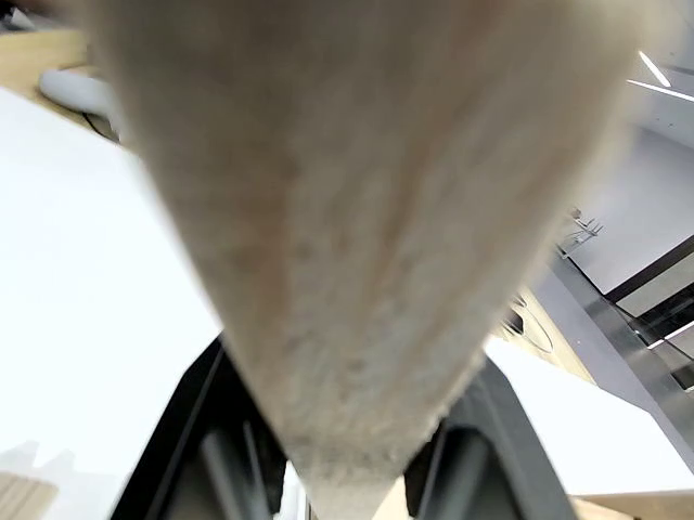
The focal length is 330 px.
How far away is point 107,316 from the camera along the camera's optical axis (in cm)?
22.9

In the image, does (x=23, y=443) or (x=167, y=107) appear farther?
(x=23, y=443)

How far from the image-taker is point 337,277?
0.045 metres

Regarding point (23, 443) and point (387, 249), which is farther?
point (23, 443)

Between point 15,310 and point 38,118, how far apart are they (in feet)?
0.740

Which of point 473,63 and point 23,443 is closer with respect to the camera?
point 473,63

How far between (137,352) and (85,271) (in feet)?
0.247

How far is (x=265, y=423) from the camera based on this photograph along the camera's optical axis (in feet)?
0.202

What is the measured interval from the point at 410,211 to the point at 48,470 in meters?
0.225

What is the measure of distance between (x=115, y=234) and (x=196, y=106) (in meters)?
0.297

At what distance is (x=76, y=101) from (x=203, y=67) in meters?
0.456

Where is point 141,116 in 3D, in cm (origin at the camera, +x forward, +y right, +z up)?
(3.8, -2.4, 1.8)

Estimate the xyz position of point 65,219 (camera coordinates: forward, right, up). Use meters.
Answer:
(0.260, -0.221, 0.039)

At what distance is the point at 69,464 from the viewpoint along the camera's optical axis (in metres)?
0.168

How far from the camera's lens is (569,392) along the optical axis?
1.944 ft

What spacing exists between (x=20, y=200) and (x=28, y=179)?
0.092 ft

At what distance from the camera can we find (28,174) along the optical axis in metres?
0.267

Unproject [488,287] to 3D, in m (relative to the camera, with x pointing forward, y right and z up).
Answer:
(0.046, 0.020, -0.003)

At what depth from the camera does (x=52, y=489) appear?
15.7cm

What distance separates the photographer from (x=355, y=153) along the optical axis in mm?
38

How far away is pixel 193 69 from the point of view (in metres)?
0.036
